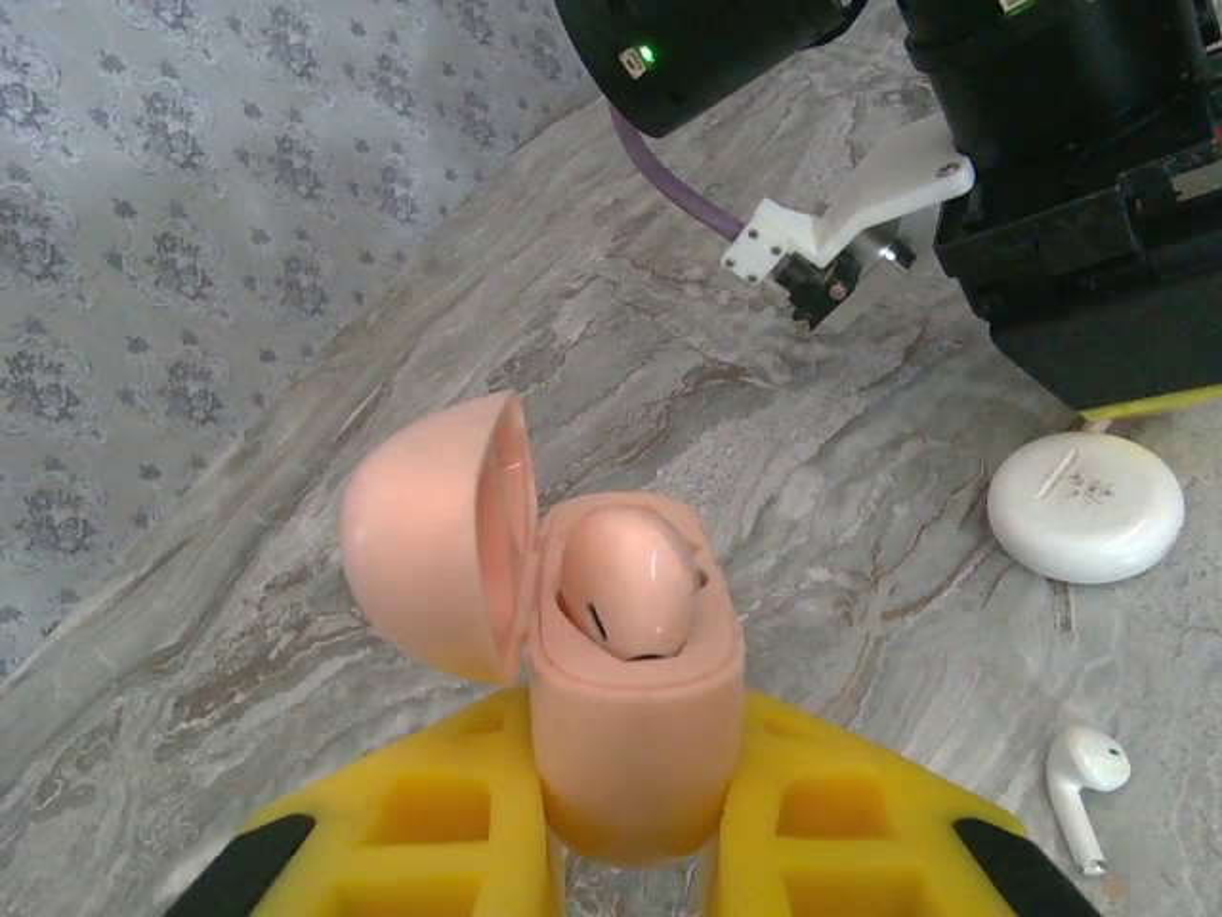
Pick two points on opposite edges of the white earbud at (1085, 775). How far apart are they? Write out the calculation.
Real size ≈ 2.8 cm
Opposite edges: (1067, 845), (1097, 730)
Apparent size = √((1097 − 1067)² + (845 − 730)²) = 119 px
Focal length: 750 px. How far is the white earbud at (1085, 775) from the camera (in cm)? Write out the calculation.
Depth = focal length × real size / apparent size = 750 × 2.8 / 119 = 17.6 cm
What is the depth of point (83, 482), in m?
0.481
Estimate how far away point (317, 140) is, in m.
0.568
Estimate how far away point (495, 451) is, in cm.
8.1
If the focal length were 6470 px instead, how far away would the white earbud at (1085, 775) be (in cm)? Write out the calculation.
Depth = focal length × real size / apparent size = 6470 × 2.8 / 119 = 152.2 cm
